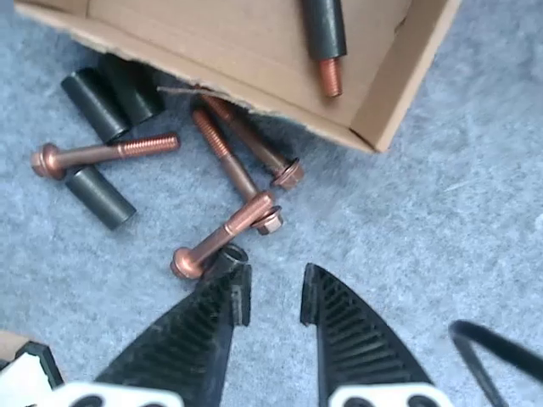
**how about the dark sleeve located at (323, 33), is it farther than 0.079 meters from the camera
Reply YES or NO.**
YES.

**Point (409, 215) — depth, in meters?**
0.215 meters.

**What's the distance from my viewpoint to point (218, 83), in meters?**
0.159 meters.

